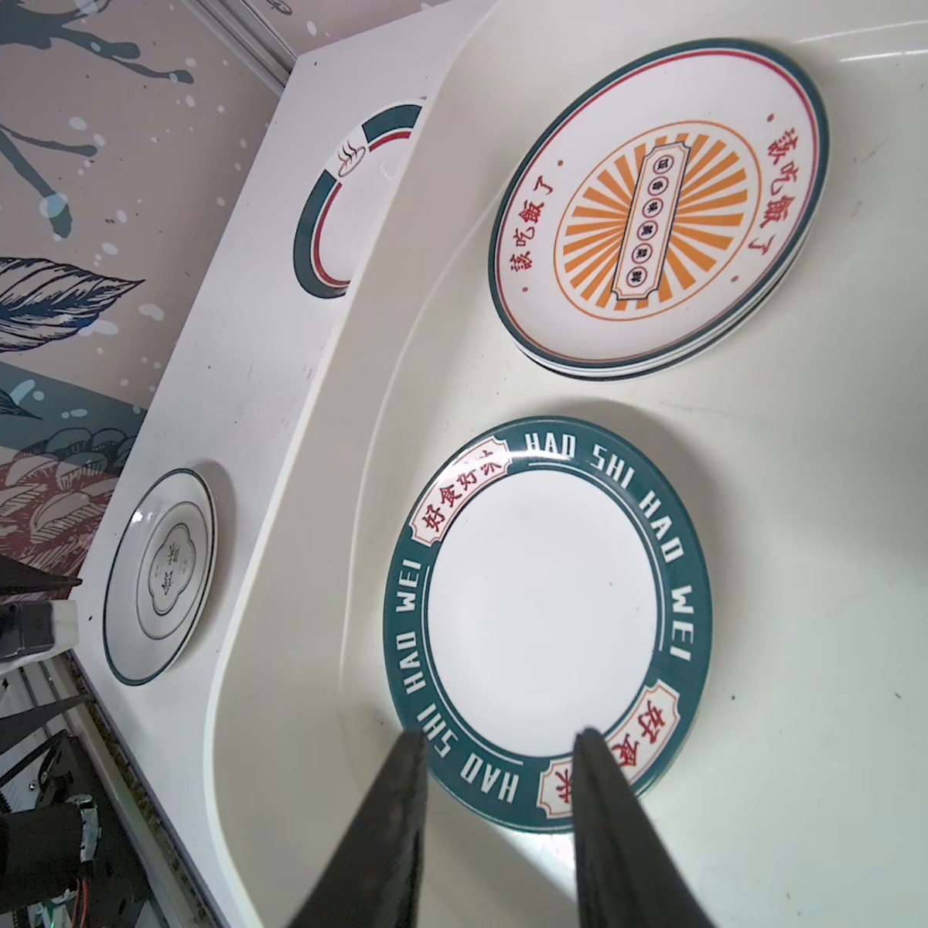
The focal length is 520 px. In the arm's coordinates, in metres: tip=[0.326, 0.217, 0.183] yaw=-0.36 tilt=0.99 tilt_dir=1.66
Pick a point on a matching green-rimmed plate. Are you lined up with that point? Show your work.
Matching green-rimmed plate: at (549, 594)
Going straight down, the gripper lands at: (690, 716)
Offset right in the picture ≈ -0.066 m
Offset up in the picture ≈ 0.051 m
Picture right, in the arm's axes = (cos(yaw), sin(yaw)) = (cos(-0.36), sin(-0.36)) = (0.936, -0.352)
Picture up, in the arm's axes = (-sin(yaw), cos(yaw)) = (0.352, 0.936)
Move = offset right × picture right + offset up × picture up = -0.066 × (0.936, -0.352) + 0.051 × (0.352, 0.936) = (-0.044, 0.071) m
Target = tip + move = (0.326, 0.217) + (-0.044, 0.071) = (0.282, 0.288) m
Distance to move = √((-0.044)² + 0.071²) = 0.084 m
Lined up (within 0.02 m)? 0.084 ≥ 0.02, so no
